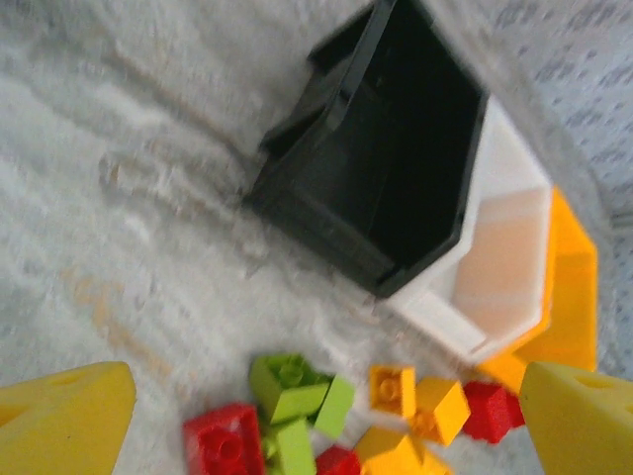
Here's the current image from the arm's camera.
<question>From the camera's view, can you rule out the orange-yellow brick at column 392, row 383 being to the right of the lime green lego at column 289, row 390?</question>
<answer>no</answer>
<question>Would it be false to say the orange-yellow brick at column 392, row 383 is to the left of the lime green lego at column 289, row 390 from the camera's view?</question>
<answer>yes</answer>
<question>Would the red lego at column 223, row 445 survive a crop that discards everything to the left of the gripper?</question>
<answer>no</answer>
